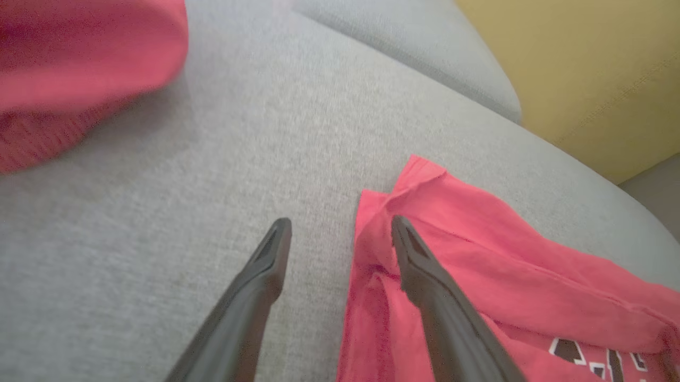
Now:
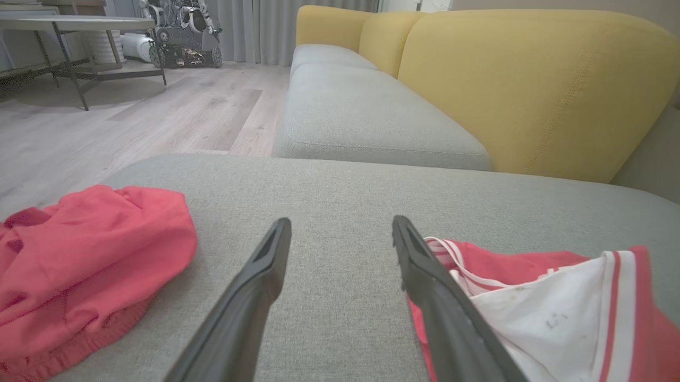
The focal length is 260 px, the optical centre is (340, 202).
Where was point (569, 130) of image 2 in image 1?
[616, 119]
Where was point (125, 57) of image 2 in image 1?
out of view
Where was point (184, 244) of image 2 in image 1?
[165, 49]
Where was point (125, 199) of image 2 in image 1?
out of view
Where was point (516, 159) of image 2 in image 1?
[545, 130]
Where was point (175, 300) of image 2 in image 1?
[134, 138]
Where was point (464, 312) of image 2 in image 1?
on the gripper
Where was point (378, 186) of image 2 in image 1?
[426, 94]
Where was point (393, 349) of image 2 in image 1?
hidden
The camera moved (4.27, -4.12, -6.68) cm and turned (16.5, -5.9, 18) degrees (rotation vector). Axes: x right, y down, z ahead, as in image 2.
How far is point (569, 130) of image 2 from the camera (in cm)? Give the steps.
Match in image 1: (616, 119)
Lens distortion: too large to triangulate
Depth by eye ≈ 56.8 cm
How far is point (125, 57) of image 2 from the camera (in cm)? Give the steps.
Match in image 1: out of view, so can't triangulate
Depth by eye ≈ 266.5 cm
